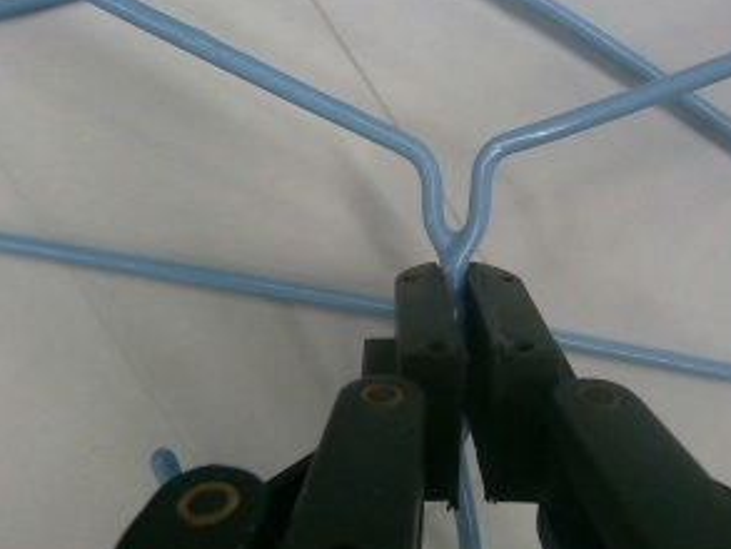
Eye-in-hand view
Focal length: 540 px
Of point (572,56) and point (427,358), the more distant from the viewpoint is point (572,56).
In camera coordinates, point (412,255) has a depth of 0.141 m.
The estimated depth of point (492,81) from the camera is 0.139 m.
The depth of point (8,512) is 0.148 m.
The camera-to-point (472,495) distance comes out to 0.137 m.
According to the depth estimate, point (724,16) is 0.134 m from the camera.
